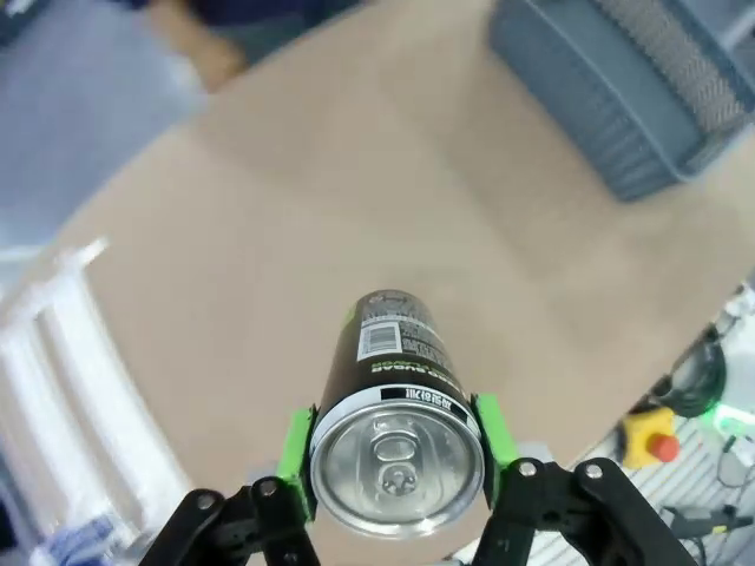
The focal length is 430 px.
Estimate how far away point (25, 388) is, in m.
0.422
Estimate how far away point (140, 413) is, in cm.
41.8
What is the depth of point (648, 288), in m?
0.431
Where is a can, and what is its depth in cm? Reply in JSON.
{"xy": [396, 465], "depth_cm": 11.7}
